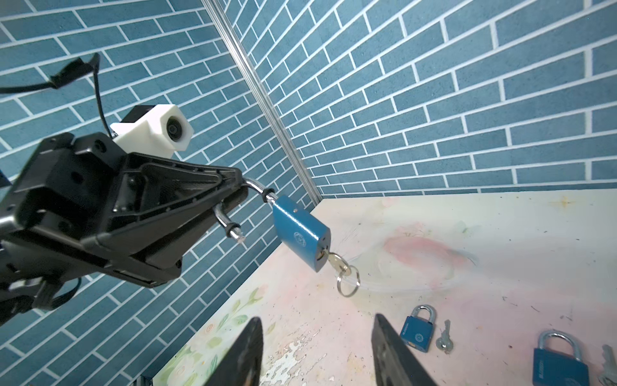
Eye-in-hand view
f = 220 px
[request] What's the approach distance from the fingertips to the key at (444, 343) (inches)? Digits only.
[reply] 4.7
[request] From the tips of the fingers, how far is it to the padlock at (416, 333) (inches)? Digits only.
[reply] 11.5
[request] quick check: the key at (444, 343) left or right of the tool tip
[reply] right
[request] vertical distance from gripper axis to the key at (444, 343) (tool frame) (inches)?
[reply] down 8.1
